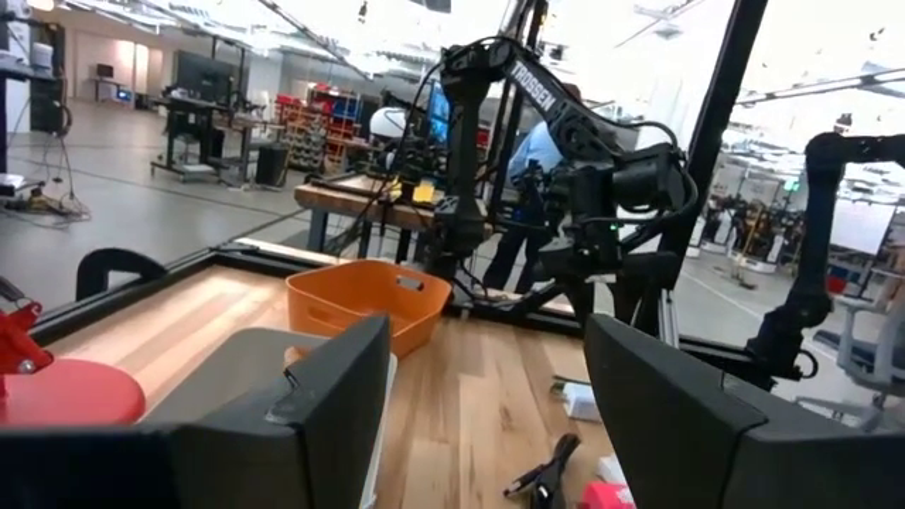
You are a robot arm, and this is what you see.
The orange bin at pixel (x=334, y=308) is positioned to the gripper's left.
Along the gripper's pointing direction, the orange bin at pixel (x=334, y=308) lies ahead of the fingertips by 14 inches.
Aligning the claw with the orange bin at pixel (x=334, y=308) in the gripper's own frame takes 6 inches left and 6 inches down.
